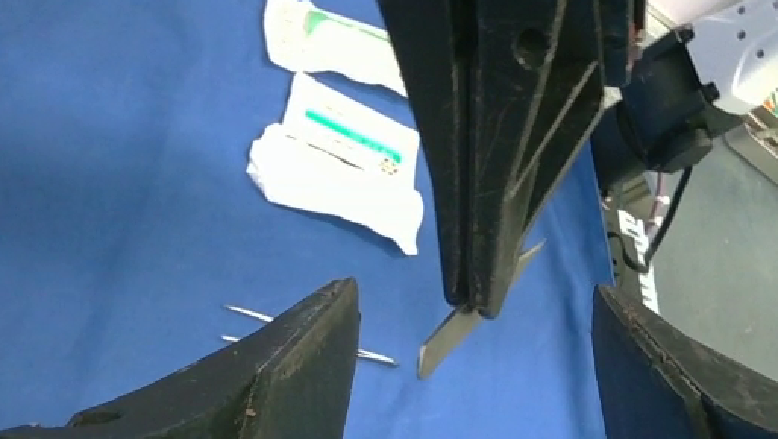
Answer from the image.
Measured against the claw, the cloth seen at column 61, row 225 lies left.
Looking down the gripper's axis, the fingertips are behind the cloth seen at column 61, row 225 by 9.9 cm.
